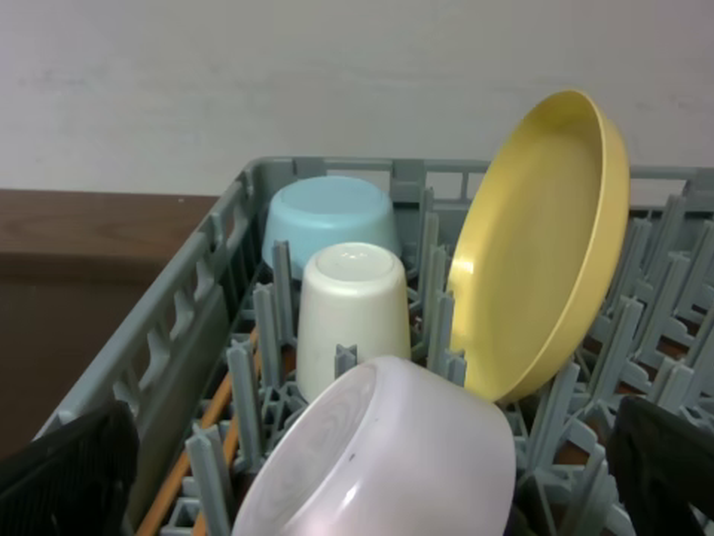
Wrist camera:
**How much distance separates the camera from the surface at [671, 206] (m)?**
0.44m

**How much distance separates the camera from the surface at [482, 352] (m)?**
0.32m

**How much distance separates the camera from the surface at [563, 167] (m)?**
0.28m

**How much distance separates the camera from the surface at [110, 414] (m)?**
0.09m

